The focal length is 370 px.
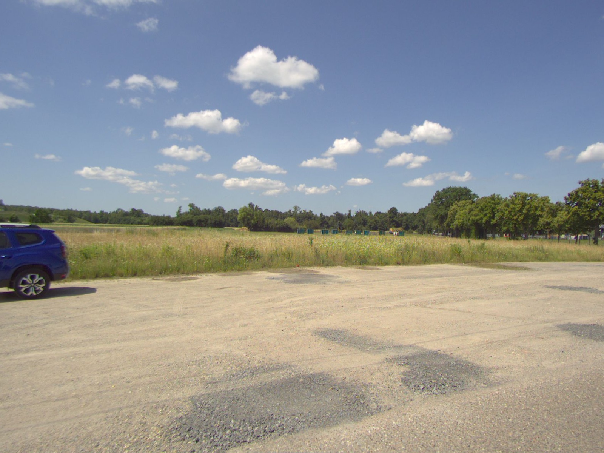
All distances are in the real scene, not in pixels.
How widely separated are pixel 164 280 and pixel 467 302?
8.72 metres

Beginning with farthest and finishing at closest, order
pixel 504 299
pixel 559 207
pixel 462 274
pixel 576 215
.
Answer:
1. pixel 559 207
2. pixel 576 215
3. pixel 462 274
4. pixel 504 299

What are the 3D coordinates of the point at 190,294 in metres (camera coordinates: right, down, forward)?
(-2.79, 1.63, 9.27)

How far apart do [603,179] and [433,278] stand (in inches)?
2120

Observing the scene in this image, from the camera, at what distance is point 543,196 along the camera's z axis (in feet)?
250

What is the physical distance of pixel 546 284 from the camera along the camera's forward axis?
1197 centimetres

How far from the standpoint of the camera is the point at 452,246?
23362 mm

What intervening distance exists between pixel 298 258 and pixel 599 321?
1219cm

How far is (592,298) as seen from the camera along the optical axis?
9.65m

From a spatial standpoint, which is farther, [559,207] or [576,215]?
[559,207]

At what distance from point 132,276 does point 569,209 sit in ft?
194

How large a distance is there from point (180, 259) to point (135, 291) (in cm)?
535

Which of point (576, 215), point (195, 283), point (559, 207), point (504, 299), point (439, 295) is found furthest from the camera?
point (559, 207)

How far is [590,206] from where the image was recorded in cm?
5269

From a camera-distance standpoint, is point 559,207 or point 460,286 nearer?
point 460,286

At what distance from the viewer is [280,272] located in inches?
569

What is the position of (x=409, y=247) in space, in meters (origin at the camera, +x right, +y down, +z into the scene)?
(6.38, 1.22, 22.12)

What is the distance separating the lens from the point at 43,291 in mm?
8561

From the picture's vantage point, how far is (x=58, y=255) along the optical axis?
881 centimetres

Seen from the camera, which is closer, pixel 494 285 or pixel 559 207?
pixel 494 285

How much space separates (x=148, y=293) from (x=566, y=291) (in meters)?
11.4

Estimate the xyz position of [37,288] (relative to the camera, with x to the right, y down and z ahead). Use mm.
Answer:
(-6967, 1571, 9700)

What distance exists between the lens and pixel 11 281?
335 inches
